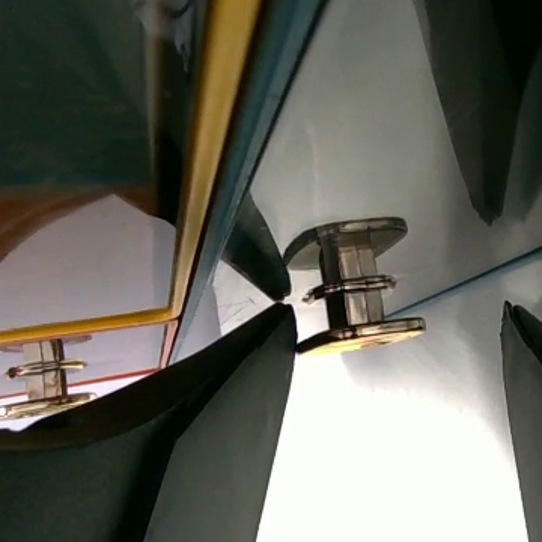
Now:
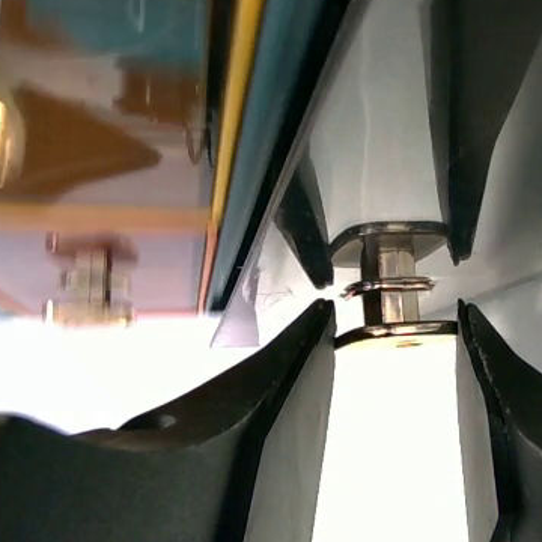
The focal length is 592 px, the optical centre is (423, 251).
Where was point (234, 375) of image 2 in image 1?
on the gripper
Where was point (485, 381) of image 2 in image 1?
on the gripper
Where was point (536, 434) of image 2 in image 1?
on the gripper
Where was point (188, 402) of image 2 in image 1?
on the gripper
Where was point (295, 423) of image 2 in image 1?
on the gripper
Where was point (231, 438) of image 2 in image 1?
on the gripper
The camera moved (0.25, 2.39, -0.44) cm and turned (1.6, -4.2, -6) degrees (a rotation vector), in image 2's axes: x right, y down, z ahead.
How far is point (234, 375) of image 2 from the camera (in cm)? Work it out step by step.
Same point in image 1: it moves with the camera, so can't triangulate
Depth ≈ 9.6 cm
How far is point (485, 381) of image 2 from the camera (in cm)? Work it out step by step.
Same point in image 1: it moves with the camera, so can't triangulate
Depth ≈ 9.7 cm
